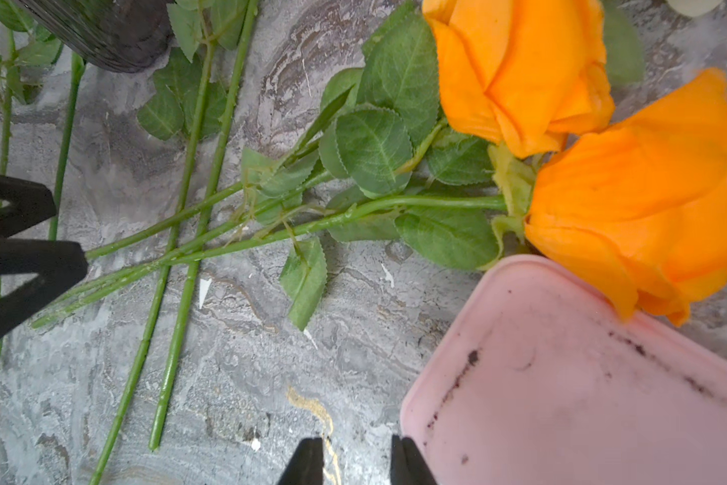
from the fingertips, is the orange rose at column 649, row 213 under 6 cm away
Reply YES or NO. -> NO
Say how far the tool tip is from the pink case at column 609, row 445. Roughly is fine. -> Estimated at 8 cm.
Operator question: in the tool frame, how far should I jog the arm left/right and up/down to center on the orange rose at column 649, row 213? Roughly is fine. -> It's 8 cm right and 6 cm up in the gripper's frame.
